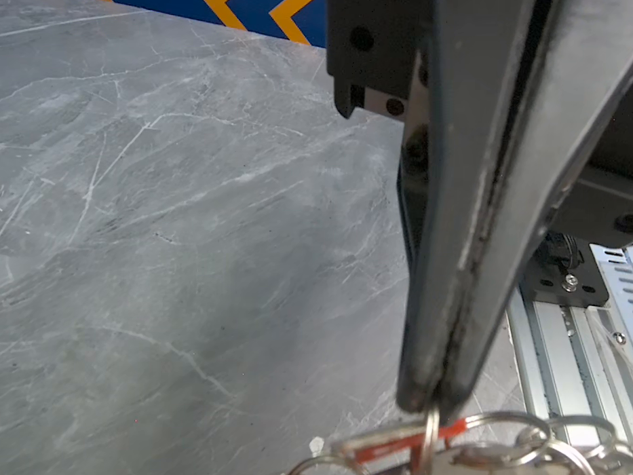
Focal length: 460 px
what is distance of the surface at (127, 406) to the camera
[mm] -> ~251 millimetres.
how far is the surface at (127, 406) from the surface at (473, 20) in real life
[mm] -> ~239 millimetres.
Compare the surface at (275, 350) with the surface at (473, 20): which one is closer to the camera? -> The surface at (473, 20).
